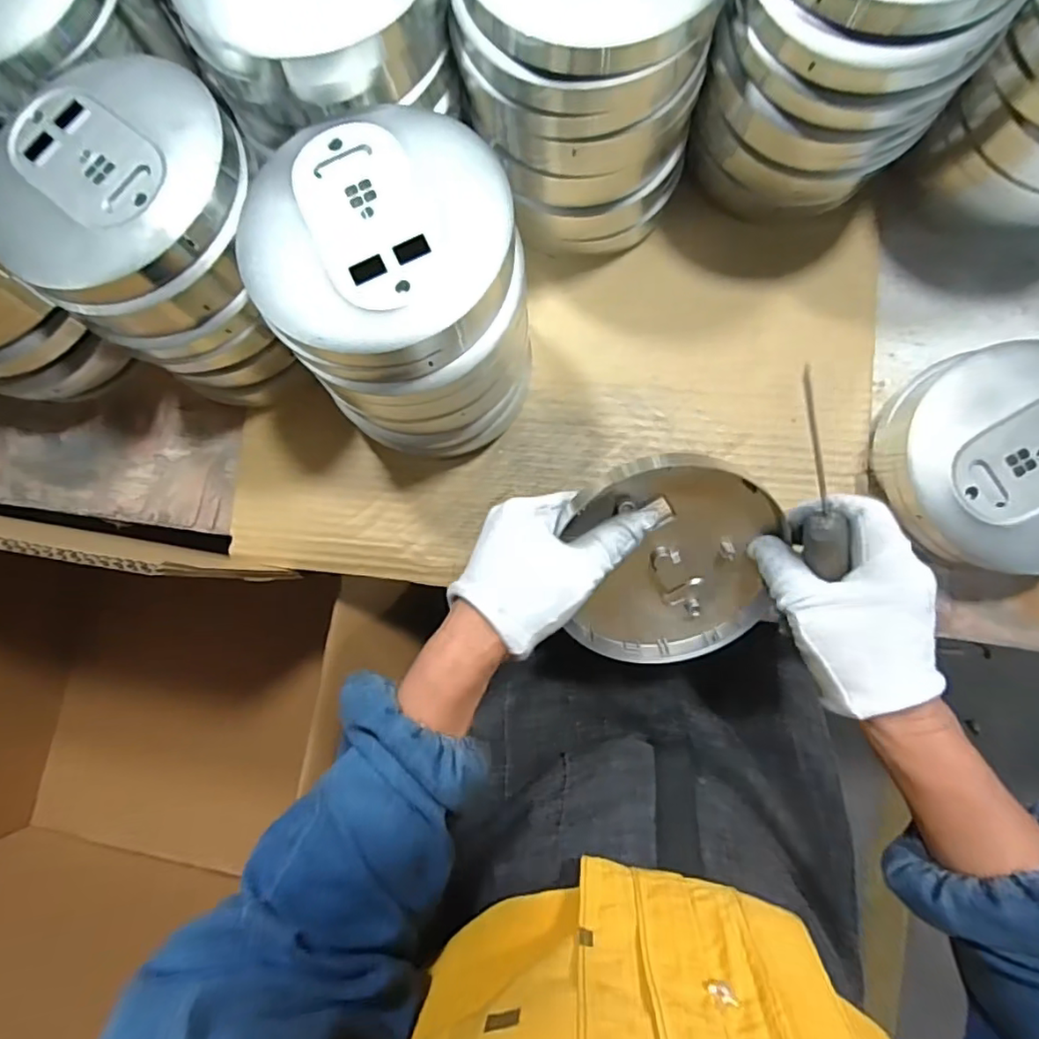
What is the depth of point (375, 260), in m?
0.27
